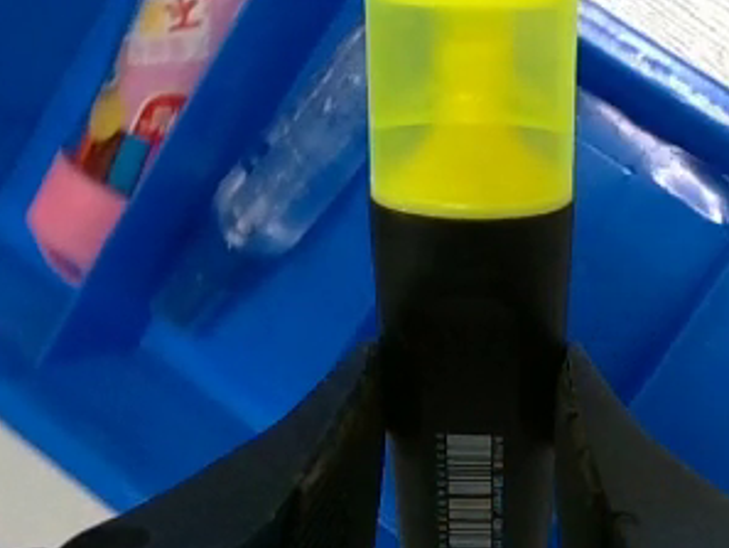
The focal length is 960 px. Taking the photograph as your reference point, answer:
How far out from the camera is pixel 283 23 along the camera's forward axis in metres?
0.324

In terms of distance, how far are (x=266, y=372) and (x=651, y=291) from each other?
0.146m

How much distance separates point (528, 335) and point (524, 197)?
20 mm

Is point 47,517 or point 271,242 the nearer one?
point 271,242

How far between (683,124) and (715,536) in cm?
19.7

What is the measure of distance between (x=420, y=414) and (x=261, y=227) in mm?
212

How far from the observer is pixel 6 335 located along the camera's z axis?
0.333 meters

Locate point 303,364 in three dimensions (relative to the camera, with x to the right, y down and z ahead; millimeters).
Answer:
(-21, 33, 365)

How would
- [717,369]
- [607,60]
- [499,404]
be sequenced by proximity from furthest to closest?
[717,369], [607,60], [499,404]

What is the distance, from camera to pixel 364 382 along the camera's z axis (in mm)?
127

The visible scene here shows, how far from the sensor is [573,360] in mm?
134

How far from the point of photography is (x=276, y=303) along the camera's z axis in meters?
0.367

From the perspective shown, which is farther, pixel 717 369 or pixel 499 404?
pixel 717 369

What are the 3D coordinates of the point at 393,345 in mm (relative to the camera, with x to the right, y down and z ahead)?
(4, 10, 135)

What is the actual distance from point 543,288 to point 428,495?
0.127 feet

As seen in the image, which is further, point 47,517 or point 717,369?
point 47,517

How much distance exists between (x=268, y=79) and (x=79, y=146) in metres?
0.068

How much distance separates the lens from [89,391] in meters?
0.332

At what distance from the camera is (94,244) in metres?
0.344

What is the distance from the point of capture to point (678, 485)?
0.288 ft

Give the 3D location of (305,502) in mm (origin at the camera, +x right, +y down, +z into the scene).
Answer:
(-5, 21, 89)

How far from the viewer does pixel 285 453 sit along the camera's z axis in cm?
10.2

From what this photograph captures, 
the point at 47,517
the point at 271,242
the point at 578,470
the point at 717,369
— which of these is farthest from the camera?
the point at 47,517
